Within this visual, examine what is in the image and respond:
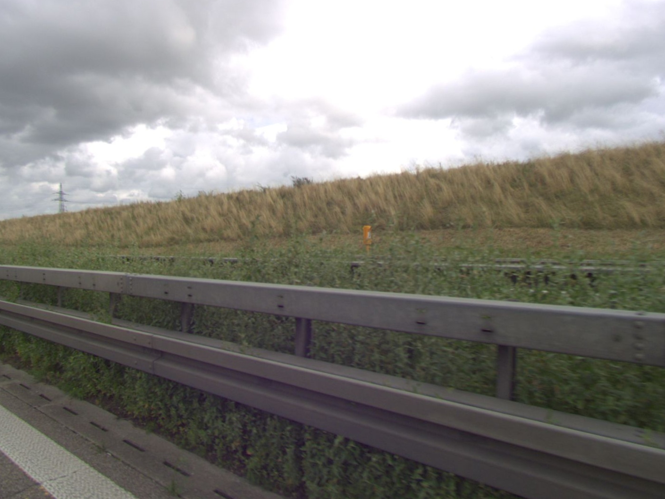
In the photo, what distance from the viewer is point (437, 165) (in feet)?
102

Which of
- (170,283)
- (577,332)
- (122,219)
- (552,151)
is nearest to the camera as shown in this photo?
(577,332)

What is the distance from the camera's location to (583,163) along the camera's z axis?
957 inches

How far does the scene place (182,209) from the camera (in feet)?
147

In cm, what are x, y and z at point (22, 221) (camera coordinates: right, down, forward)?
(-5128, -457, 7481)

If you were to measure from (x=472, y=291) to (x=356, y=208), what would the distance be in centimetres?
2788

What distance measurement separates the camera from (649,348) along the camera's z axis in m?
1.83

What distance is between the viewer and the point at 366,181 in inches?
1301

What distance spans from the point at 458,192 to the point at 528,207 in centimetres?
452

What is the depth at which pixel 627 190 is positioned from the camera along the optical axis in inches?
860

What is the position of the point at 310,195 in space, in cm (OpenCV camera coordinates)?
(-171, -399, 3550)

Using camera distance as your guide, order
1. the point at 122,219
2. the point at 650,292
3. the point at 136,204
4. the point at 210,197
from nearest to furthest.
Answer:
the point at 650,292, the point at 210,197, the point at 122,219, the point at 136,204

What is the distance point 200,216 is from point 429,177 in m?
21.5

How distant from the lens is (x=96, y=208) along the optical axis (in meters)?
59.2

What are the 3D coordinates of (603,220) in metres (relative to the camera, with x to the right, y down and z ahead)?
(11.54, -1.23, 20.81)

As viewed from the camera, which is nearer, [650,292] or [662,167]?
[650,292]

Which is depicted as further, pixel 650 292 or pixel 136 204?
pixel 136 204

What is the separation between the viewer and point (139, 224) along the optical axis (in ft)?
154

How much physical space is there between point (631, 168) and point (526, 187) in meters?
4.55

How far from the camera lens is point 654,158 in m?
22.6

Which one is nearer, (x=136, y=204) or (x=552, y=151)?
(x=552, y=151)

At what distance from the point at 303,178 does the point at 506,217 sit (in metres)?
19.8

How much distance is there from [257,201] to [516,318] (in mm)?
36650
